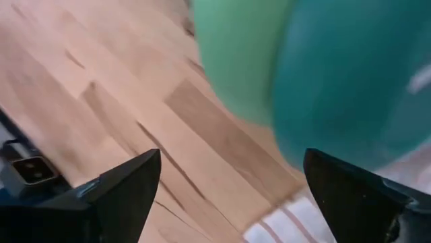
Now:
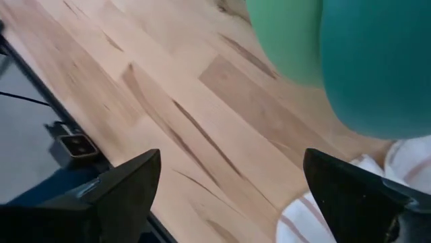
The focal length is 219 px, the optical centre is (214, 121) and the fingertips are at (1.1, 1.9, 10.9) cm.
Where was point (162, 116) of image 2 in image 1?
[126, 137]
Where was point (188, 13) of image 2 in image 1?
[155, 34]
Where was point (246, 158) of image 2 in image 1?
[211, 183]
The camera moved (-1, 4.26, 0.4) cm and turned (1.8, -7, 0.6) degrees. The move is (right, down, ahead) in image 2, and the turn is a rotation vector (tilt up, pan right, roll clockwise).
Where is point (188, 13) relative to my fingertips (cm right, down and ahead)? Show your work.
Same point in image 1: (155, 34)
Lens distortion: small
Corrected for the turn = (155, 34) rotated by (-1.8, 7, -0.6) degrees = (183, 44)
Parallax in y = 44 - 13 = 31 px
Pixels from centre = 44 - 121 = -77 px
Depth = (focal length * move down - pixels from centre * move ahead) / parallax = (219 * 4.26 - (-77) * 0.4) / 31 = (932.94 - (-30.8)) / 31 = 963.74 / 31 = 31.1 cm
Right of the camera = (x - centre x) * depth / focal length = (188 - 214) * 31.1 / 219 = -3.7 cm
Down from the camera = (y - centre y) * depth / focal length = (13 - 121) * 31.1 / 219 = -15.3 cm
Offset = (right, down, depth) - fingertips = (-3.7, -15.3, 31.1) - (1.1, 1.9, 10.9) = (-4.8, -17.2, 20.2) cm
If I closed now, would that point be between the fingertips? no
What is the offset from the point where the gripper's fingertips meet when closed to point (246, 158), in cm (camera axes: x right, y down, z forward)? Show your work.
Same point in image 1: (211, 183)
Lens distortion: small
Corrected for the turn = (211, 183) rotated by (-1.8, 7, -0.6) degrees = (239, 191)
Parallax in y = 191 - 158 = 33 px
Pixels from centre = 191 - 121 = 70 px
Depth = (focal length * move down - pixels from centre * move ahead) / parallax = (219 * 4.26 - 70 * 0.4) / 33 = (932.94 - 28) / 33 = 904.94 / 33 = 27.4 cm
Right of the camera = (x - centre x) * depth / focal length = (246 - 214) * 27.4 / 219 = 4.0 cm
Down from the camera = (y - centre y) * depth / focal length = (158 - 121) * 27.4 / 219 = 4.6 cm
Offset = (right, down, depth) - fingertips = (4.0, 4.6, 27.4) - (1.1, 1.9, 10.9) = (2.9, 2.7, 16.5) cm
If I closed now, would that point be between the fingertips? no
